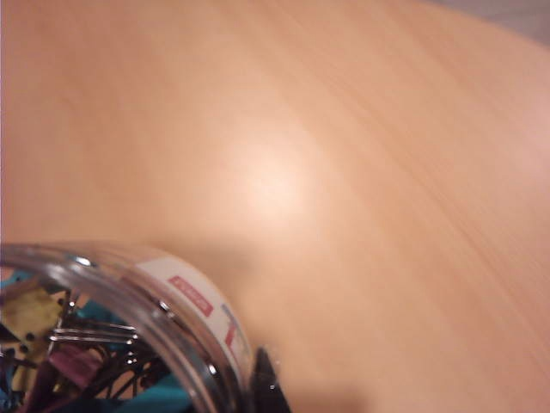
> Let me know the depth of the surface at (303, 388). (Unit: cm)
23.3
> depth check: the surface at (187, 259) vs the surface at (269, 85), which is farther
surface at (269, 85)
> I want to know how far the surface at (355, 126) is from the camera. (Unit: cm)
32.2
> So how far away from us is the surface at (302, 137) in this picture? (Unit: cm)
31.9
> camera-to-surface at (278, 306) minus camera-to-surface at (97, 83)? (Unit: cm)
-10.0
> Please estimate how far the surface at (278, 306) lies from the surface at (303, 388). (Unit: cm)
5.0
